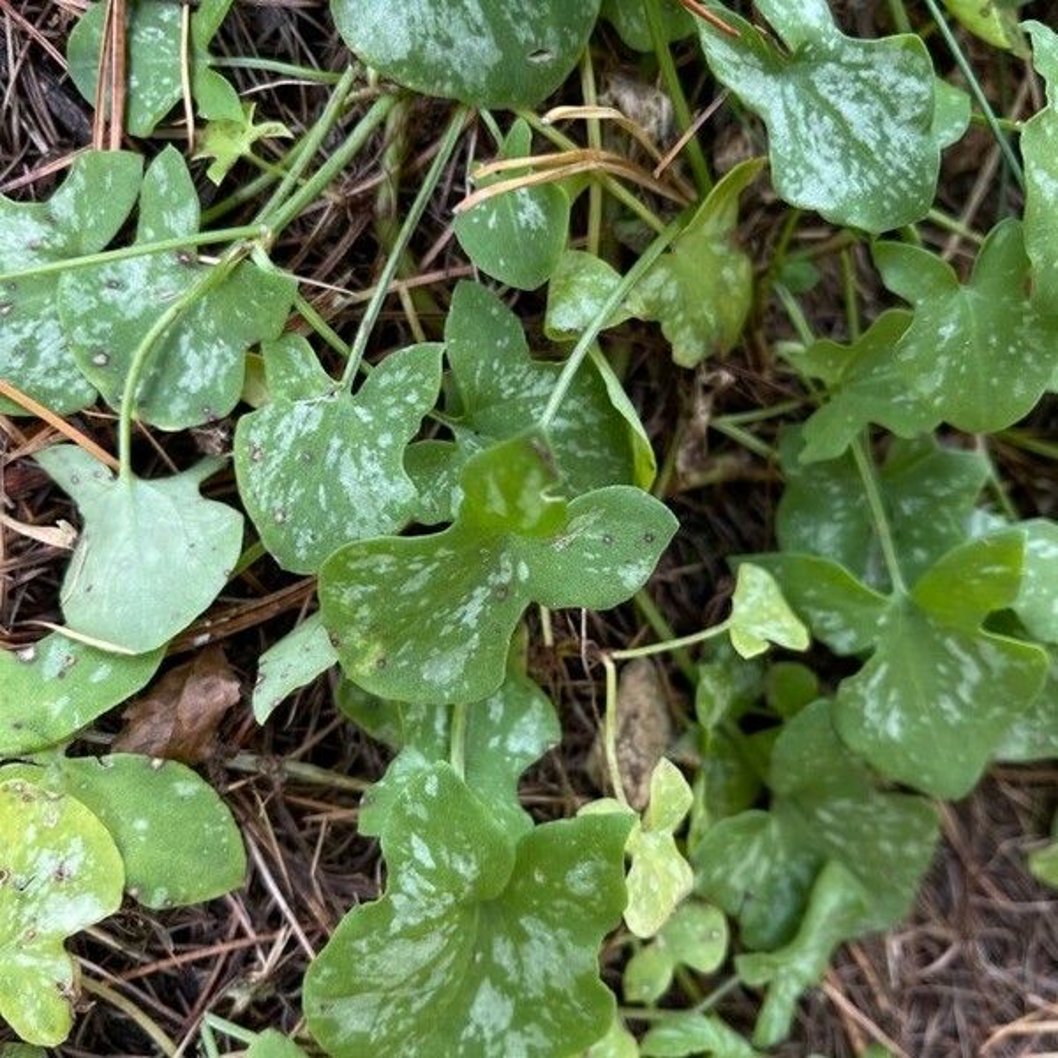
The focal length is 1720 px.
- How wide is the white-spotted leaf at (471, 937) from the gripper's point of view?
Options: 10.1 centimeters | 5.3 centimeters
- 5.3 centimeters
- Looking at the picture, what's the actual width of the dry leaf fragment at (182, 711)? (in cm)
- 1.3 centimeters
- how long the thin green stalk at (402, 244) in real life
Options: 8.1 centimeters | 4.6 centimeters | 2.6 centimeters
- 4.6 centimeters
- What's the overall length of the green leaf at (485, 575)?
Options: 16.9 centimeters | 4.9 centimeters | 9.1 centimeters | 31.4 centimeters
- 4.9 centimeters
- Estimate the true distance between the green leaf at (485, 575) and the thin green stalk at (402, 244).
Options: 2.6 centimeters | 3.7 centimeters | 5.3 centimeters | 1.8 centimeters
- 5.3 centimeters
